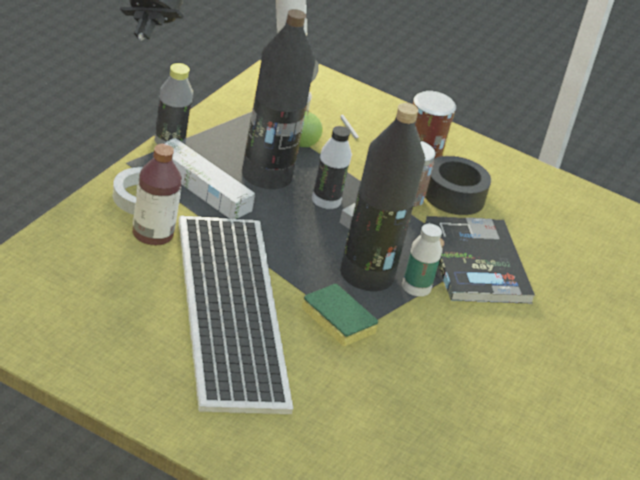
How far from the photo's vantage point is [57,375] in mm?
2056

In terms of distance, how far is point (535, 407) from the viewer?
2.18 meters

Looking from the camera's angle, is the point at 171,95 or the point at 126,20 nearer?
the point at 171,95

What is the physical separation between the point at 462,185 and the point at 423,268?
13.70 inches

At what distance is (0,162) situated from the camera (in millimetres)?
3769

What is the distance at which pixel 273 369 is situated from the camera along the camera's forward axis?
6.943ft

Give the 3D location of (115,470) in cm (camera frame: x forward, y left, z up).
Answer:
(299.6, 41.2, -46.4)

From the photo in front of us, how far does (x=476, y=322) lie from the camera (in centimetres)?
231.4

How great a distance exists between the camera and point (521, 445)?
210.7 cm

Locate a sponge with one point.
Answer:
(339, 314)

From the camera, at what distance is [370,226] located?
2259mm

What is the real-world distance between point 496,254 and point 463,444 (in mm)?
445

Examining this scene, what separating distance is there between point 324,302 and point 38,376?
0.45m

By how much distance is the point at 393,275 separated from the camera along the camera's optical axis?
2.33 meters

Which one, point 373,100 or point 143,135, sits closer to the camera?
point 373,100

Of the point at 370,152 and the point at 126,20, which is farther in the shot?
the point at 126,20

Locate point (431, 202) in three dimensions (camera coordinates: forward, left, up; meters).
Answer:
(2.550, -0.191, 0.064)

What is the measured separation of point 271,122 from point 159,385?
1.793 feet
